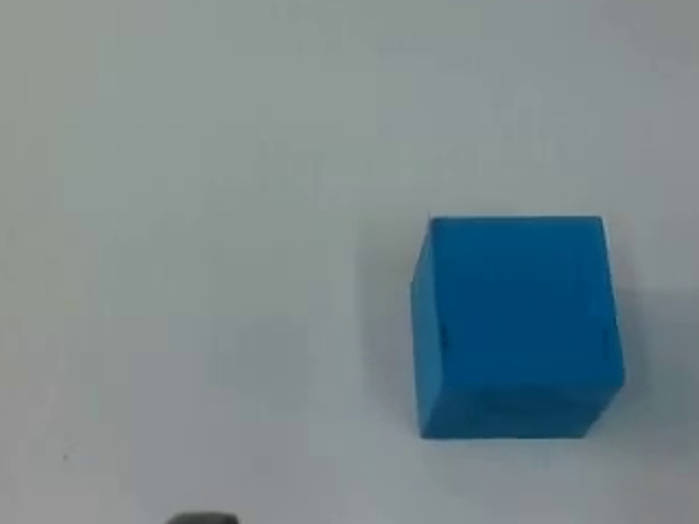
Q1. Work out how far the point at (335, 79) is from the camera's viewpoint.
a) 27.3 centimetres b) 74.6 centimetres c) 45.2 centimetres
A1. c

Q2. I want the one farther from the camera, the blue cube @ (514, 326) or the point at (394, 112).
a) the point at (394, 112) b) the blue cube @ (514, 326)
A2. a

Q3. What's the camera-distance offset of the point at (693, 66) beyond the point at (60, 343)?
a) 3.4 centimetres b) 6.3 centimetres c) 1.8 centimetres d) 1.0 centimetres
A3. b

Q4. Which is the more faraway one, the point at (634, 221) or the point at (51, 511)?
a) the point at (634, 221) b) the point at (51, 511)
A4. a

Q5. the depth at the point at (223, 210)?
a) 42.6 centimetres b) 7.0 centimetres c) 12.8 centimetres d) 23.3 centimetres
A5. a

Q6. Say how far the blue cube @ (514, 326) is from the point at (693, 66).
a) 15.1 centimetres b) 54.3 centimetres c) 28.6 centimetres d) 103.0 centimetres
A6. a

